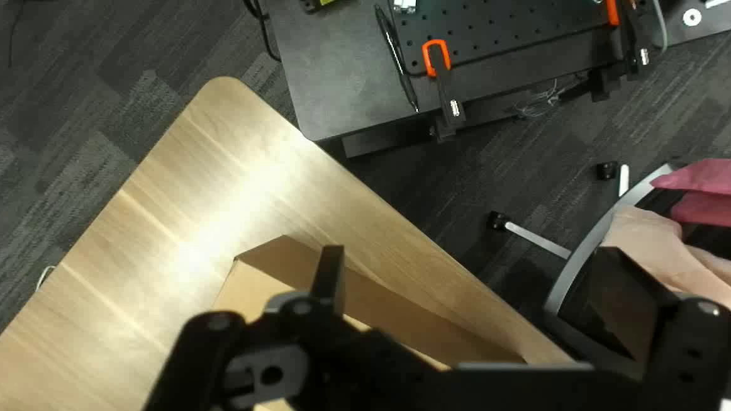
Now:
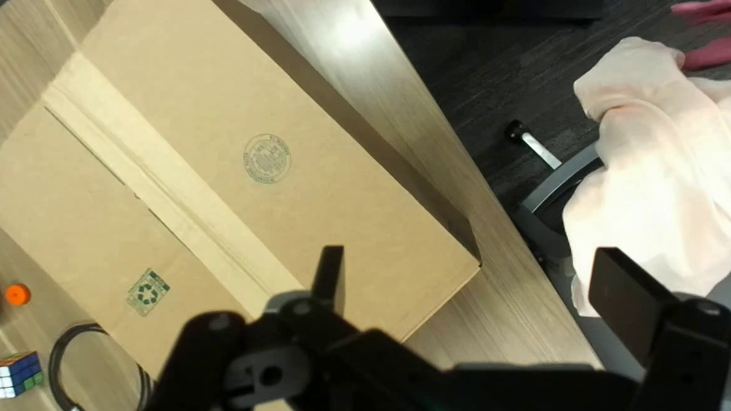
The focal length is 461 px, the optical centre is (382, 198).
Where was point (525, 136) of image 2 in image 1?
[507, 224]
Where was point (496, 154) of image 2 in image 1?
[485, 244]
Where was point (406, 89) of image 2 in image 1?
[434, 263]
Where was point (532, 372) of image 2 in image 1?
on the gripper
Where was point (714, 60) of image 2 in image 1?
[701, 221]
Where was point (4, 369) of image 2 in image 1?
out of view
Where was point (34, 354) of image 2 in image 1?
out of view
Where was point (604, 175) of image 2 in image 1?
hidden
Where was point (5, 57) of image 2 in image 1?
[46, 341]
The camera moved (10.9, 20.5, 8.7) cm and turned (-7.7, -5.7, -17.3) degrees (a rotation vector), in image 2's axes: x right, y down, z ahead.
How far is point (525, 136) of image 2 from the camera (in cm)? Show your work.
Same point in image 1: (507, 224)
Lens distortion: small
Corrected for the turn = (507, 224) rotated by (7.7, 5.7, 17.3) degrees = (552, 207)
Shift in y = 207 - 136 = 71 px
Pixels from centre = 207 - 198 = 9 px
Depth = (focal length × move down - pixels from centre × move ahead) / shift = (461 × 20.5 - 9 × 8.7) / 71 = (9450.5 - 78.3) / 71 = 9372.2 / 71 = 132.0 cm
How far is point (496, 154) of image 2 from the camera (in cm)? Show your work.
Same point in image 1: (485, 244)
Lens distortion: small
Corrected for the turn = (485, 244) rotated by (7.7, 5.7, 17.3) degrees = (523, 219)
Shift in y = 219 - 154 = 65 px
Pixels from centre = 219 - 198 = 21 px
Depth = (focal length × move down - pixels from centre × move ahead) / shift = (461 × 20.5 - 21 × 8.7) / 65 = (9450.5 - 182.7) / 65 = 9267.8 / 65 = 142.6 cm
